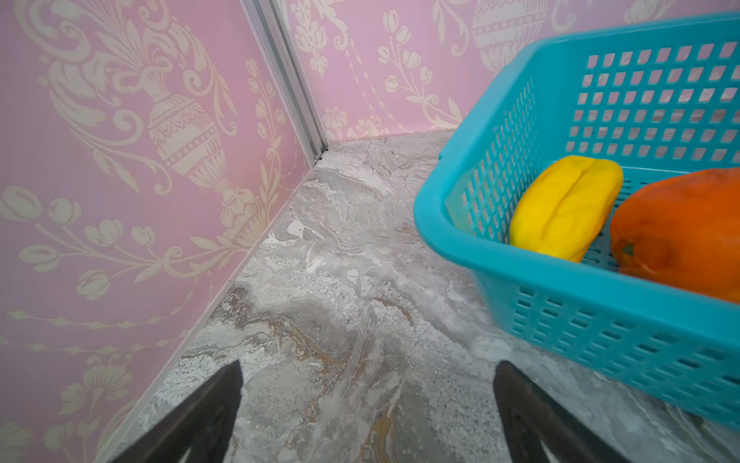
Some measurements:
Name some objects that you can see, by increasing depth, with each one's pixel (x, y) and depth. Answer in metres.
1. yellow toy fruit: [560, 215], 0.172 m
2. teal plastic basket: [659, 101], 0.210 m

